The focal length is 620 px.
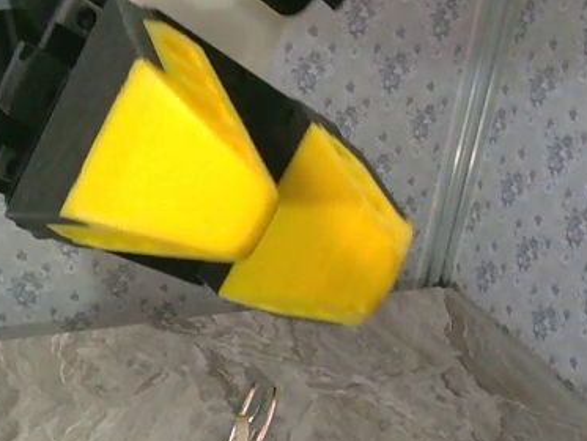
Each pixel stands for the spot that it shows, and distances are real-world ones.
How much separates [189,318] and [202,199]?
669 millimetres

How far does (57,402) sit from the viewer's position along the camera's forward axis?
596 mm

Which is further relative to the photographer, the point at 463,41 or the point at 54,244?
the point at 463,41

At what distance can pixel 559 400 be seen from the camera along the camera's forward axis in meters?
0.69

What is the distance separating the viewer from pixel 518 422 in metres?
0.65

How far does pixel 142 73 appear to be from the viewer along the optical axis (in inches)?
4.51

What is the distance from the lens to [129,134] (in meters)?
0.11

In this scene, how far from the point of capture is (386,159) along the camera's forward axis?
0.85 metres

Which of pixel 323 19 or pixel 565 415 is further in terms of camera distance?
pixel 323 19

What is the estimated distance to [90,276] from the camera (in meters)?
0.76

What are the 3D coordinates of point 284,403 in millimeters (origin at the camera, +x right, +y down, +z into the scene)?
(-10, 193, 637)

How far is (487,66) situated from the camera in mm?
831

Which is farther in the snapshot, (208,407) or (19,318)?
(19,318)

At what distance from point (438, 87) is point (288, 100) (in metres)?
0.69

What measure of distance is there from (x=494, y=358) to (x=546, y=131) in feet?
0.91

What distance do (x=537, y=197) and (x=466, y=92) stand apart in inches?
6.64

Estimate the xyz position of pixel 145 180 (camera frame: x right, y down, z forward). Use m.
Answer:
(-0.028, -0.007, 0.114)
